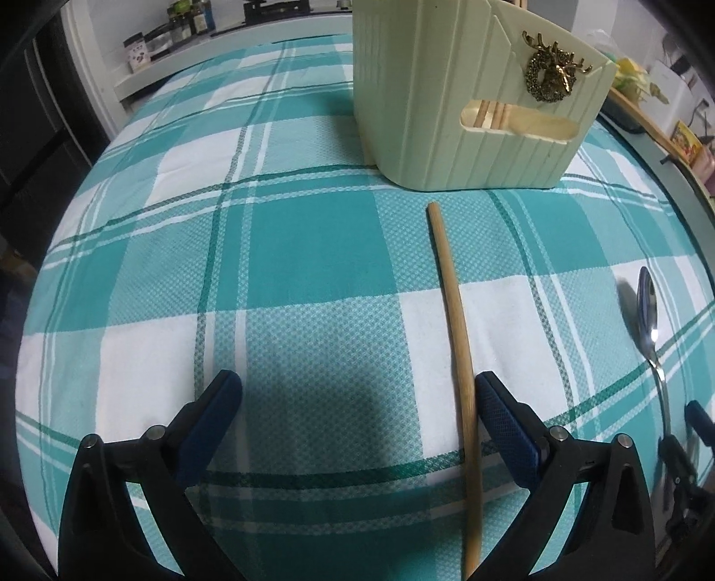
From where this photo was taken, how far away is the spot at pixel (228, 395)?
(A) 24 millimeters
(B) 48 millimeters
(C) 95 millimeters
(C)
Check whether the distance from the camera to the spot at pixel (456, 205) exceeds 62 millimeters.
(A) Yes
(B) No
(A)
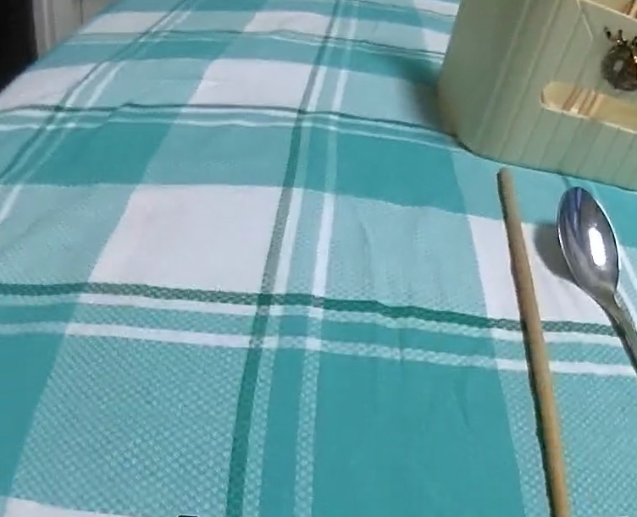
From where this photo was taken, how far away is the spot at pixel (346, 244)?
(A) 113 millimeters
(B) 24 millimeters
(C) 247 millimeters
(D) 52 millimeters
(C)
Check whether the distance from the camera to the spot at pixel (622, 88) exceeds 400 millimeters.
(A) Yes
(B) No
(B)
